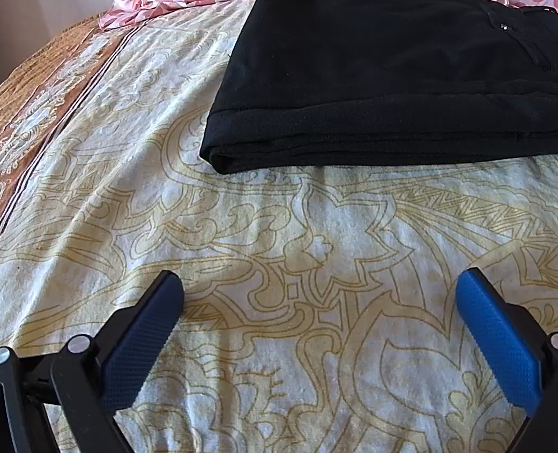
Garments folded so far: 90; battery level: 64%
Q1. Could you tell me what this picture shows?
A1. A dark folded piece of clothing or fabric lies on a pale, gold-patterned cloth, with two blue-padded gripper fingers in the foreground and a bit of pink fabric at the back.

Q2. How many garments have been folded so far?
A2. So far, 90 garments have been folded.

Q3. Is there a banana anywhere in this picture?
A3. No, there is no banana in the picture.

Q4. between the bed seen at (268, 262) and the point seen at (429, 85) which is further from camera
A4. the point seen at (429, 85)

Q5. Find the distance between the point seen at (429, 85) and the bed seen at (268, 262).
A5. around 0.128 metres

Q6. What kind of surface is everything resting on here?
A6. A pale cloth with a golden swirling pattern.

Q7. How far away from the viewer does the surface at (137, 139) sit?
A7. around 0.187 metres

Q8. Give the depth of the surface at (341, 189) relative to the camera.
A8. around 0.147 metres

